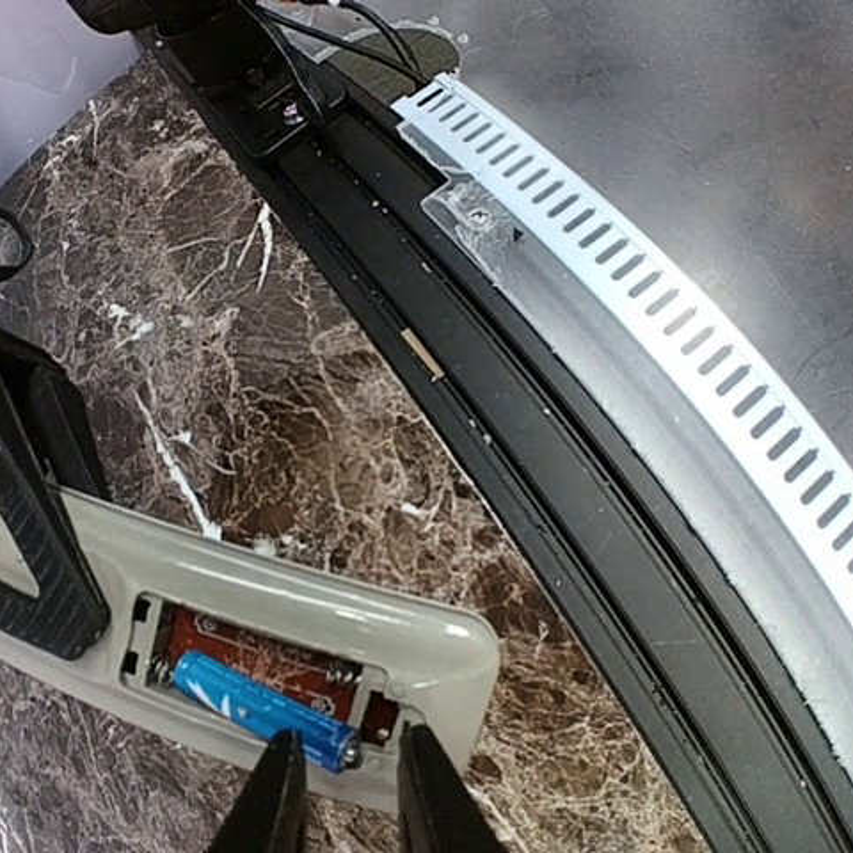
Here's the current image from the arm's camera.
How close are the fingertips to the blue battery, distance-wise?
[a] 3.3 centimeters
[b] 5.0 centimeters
a
